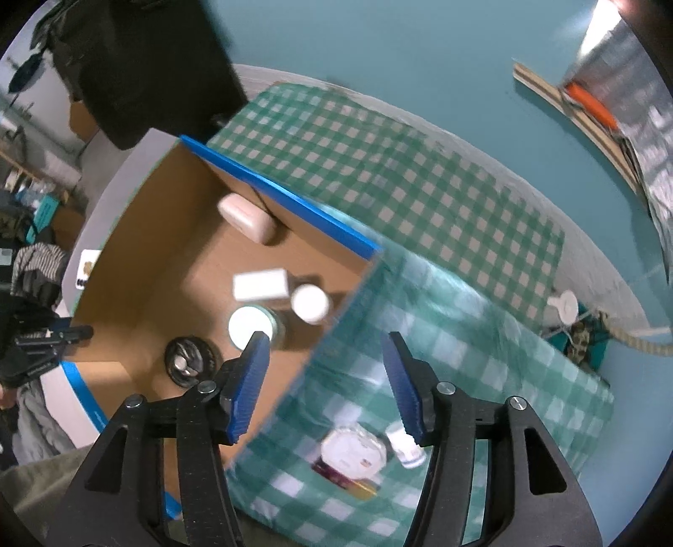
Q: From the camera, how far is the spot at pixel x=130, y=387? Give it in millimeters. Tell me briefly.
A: The camera is separated from the spot at pixel x=130, y=387 by 249 mm.
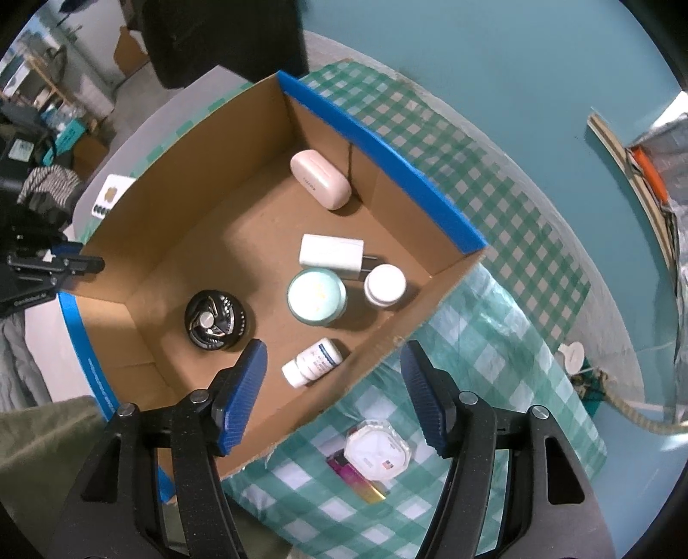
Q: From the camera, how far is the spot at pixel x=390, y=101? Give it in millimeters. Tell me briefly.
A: The camera is separated from the spot at pixel x=390, y=101 by 685 mm.
